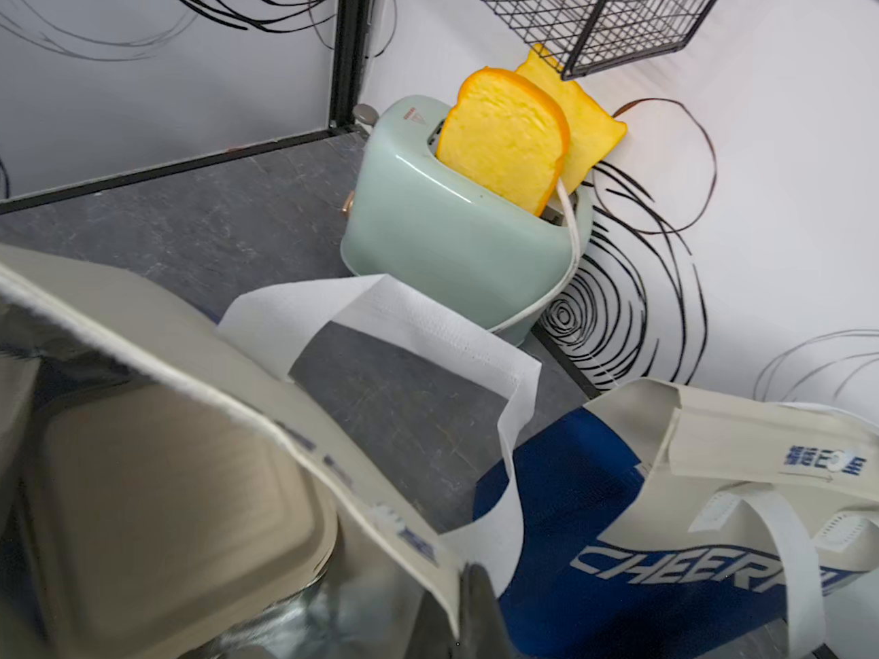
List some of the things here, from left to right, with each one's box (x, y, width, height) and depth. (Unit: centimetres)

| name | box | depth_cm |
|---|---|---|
| mint green toaster | [341, 96, 251, 249] | 41.6 |
| yellow bread slice | [436, 68, 134, 147] | 37.4 |
| yellow bread slice | [516, 45, 111, 147] | 41.5 |

